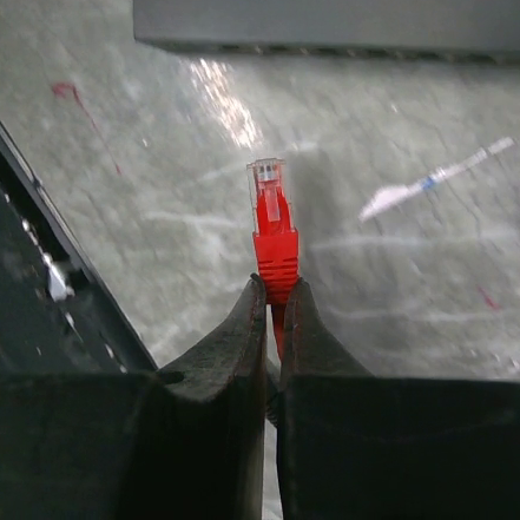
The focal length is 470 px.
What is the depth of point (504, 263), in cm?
16.2
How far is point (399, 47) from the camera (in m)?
0.133
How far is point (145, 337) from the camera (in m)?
0.191
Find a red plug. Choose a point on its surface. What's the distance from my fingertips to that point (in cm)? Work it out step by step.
Where the fingertips would meet: at (278, 292), depth ≈ 14.9 cm
Red plug: at (275, 236), depth ≈ 13.5 cm
Forward = object depth − fingertip depth = 13.5 − 14.9 = -1.4 cm
Right of the fingertips ≈ 0.0 cm
Down from the fingertips ≈ -1.8 cm
Distance = √(forward² + right² + down²) = √((-1.4)² + 0.0² + (-1.8)²) = 2.3 cm
